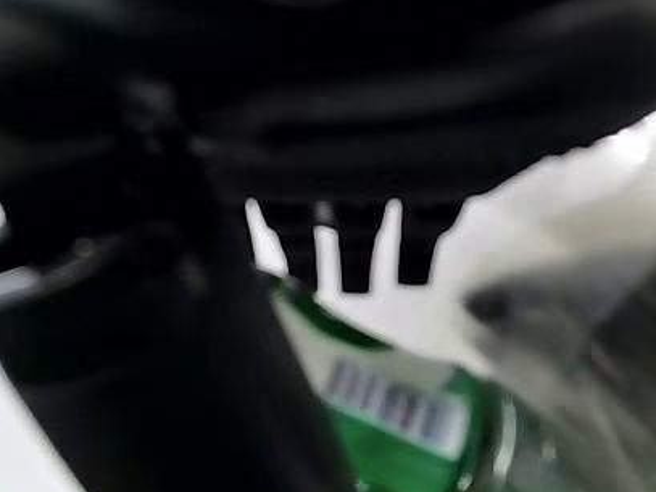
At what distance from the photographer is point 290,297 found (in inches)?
5.64

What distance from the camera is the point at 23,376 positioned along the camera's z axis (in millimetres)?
53

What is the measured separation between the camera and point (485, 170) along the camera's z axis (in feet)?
0.215

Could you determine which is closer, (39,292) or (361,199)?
(39,292)

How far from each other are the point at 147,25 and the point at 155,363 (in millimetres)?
34

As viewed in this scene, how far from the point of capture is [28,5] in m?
0.050

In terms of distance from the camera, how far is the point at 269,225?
0.159 m

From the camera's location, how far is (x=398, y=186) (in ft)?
0.224

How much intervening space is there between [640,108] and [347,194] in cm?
3.9

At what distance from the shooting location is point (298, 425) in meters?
0.064

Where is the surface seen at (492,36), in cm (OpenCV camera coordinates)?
(1.6, -2.0, 4.8)

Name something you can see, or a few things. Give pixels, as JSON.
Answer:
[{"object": "green can", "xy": [416, 433]}]

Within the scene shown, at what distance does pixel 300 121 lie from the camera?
0.181ft

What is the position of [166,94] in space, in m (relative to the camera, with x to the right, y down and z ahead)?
(-0.017, -0.016, 0.054)

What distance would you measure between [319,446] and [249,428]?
1.3 centimetres
